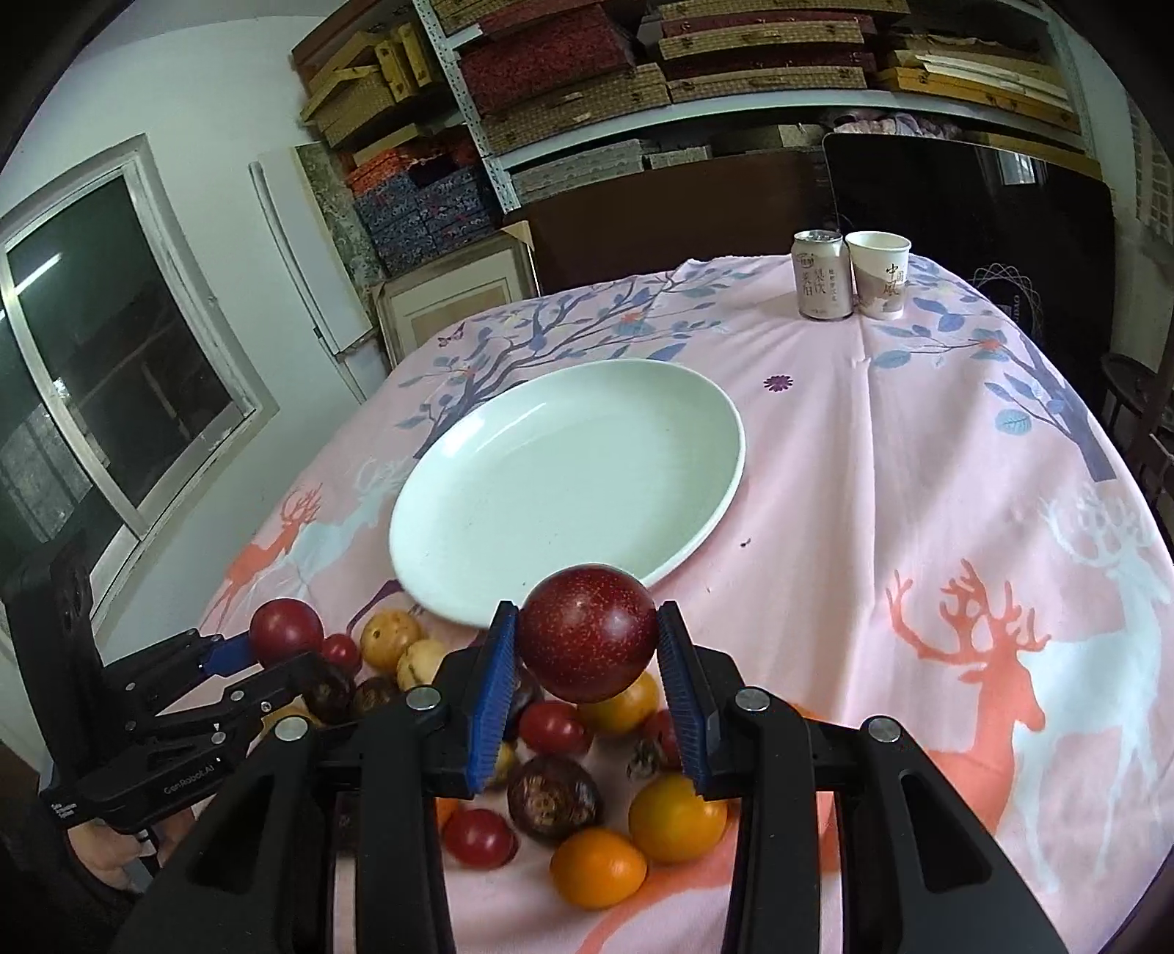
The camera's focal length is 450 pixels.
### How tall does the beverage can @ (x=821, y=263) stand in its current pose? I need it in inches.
~3 inches

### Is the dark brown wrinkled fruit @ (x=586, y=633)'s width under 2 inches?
yes

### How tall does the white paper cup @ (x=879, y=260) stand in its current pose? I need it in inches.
~3 inches

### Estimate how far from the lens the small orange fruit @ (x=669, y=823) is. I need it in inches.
~5 inches

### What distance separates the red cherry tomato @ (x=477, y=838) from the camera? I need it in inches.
~6 inches

